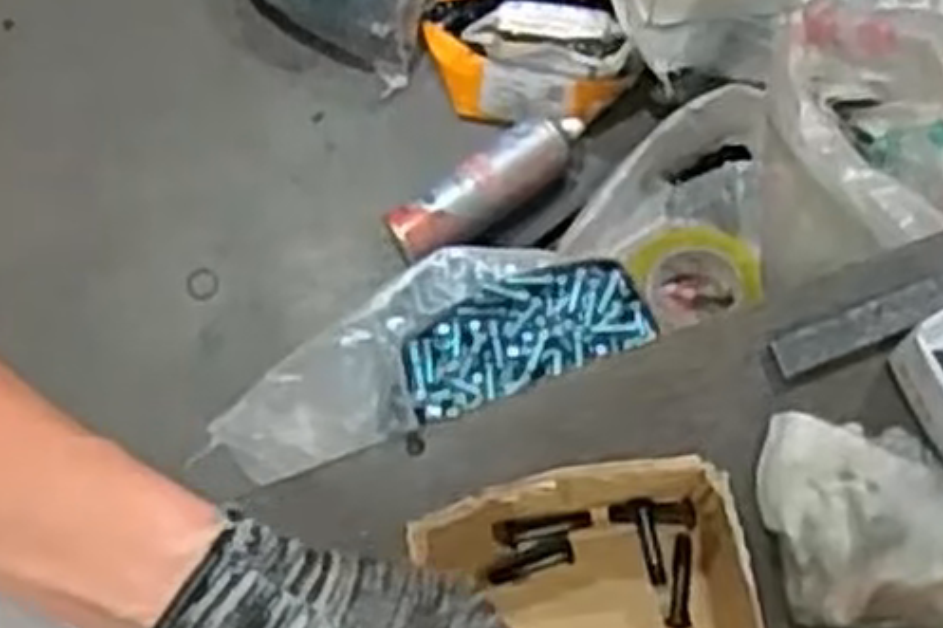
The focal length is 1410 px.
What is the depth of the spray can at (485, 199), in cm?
133.5
